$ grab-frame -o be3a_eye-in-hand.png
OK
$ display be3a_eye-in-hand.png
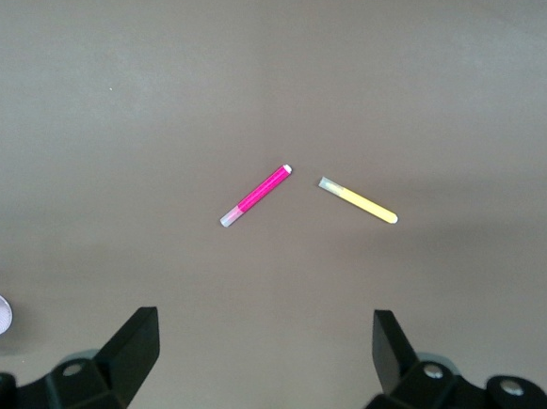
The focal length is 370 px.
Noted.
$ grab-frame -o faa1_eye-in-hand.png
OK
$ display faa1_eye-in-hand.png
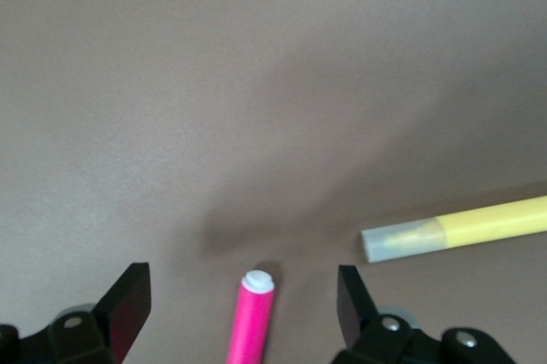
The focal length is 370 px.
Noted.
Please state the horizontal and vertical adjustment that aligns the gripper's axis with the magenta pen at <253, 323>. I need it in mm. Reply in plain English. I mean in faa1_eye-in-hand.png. Shift it 2 mm to the right and 28 mm down.
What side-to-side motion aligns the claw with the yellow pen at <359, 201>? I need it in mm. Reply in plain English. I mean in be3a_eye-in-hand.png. It comes to 113 mm to the right.
